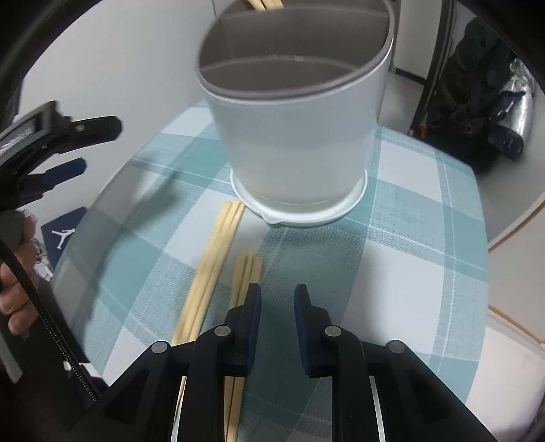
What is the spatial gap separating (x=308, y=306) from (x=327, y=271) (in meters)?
0.048

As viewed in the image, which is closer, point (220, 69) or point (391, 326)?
point (220, 69)

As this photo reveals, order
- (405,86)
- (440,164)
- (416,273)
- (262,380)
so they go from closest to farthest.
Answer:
(262,380)
(416,273)
(440,164)
(405,86)

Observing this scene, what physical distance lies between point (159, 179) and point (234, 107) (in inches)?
5.99

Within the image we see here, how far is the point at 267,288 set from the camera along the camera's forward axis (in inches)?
5.26

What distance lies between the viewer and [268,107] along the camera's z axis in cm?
7.4

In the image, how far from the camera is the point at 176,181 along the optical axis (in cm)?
18.8

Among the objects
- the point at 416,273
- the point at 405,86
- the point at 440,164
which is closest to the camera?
the point at 416,273

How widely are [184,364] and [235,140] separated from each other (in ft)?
0.359

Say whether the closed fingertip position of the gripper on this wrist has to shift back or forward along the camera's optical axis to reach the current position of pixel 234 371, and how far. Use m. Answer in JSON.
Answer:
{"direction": "back", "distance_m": 0.067}

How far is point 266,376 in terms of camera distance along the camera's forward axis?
10.7cm

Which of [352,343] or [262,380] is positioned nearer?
[352,343]

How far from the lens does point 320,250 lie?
144 mm

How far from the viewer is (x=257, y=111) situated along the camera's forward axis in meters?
0.078

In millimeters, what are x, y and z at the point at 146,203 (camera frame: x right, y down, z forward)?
(-130, -32, 177)

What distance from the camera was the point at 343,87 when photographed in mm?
63

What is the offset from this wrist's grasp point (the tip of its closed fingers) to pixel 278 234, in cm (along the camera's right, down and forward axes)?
(-0.1, -3.8, 2.2)

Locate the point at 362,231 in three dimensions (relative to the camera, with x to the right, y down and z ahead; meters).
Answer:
(0.064, -0.004, 0.150)

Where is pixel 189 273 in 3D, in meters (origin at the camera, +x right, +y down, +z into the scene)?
(-0.065, 0.028, 0.141)

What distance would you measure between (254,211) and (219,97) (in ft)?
0.299

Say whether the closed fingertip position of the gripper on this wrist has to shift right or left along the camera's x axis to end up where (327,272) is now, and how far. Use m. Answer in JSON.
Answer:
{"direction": "right", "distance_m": 0.031}

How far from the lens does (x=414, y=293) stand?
0.124 meters

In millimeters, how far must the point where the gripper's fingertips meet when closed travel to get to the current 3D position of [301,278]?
18

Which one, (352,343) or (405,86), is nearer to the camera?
(352,343)

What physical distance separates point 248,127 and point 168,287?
0.121m

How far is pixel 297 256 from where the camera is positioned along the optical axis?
143 mm
